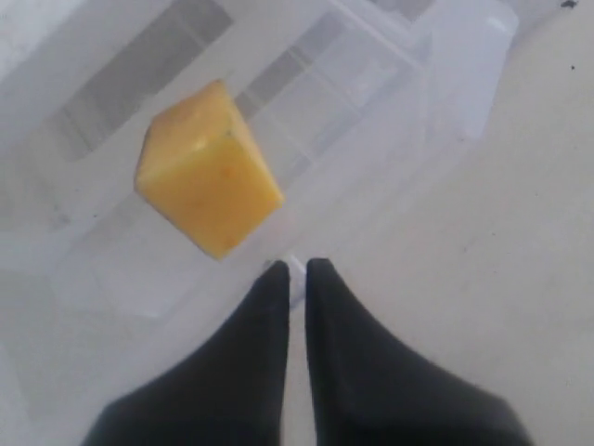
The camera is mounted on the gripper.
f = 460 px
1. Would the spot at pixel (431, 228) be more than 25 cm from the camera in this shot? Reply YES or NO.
YES.
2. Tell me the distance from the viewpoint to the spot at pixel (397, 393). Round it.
6 cm.
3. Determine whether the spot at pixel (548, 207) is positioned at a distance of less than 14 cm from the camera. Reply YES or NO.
NO.
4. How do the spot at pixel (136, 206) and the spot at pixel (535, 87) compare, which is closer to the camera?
The spot at pixel (136, 206).
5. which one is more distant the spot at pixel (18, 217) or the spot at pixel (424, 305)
The spot at pixel (424, 305).
